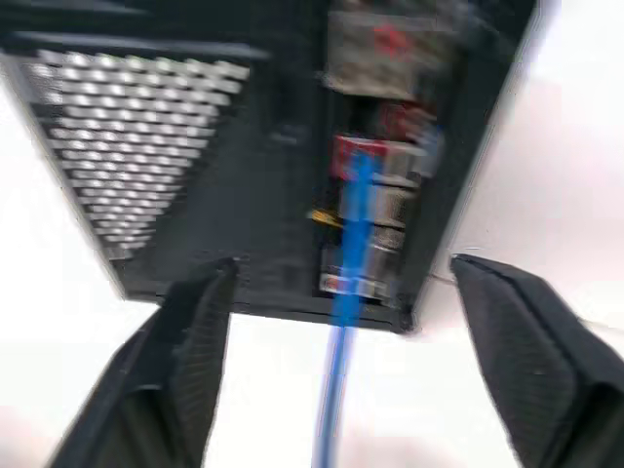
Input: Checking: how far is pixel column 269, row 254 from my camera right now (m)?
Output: 0.20
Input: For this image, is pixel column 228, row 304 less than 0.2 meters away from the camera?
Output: yes
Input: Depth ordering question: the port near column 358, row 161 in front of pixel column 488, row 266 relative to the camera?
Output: no
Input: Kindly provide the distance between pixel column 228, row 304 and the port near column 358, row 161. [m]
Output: 0.09
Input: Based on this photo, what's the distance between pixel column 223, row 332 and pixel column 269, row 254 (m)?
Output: 0.11
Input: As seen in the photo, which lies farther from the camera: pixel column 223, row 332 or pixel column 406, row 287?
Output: pixel column 406, row 287
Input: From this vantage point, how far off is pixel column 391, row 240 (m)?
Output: 0.19
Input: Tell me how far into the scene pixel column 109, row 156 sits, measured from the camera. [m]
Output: 0.16
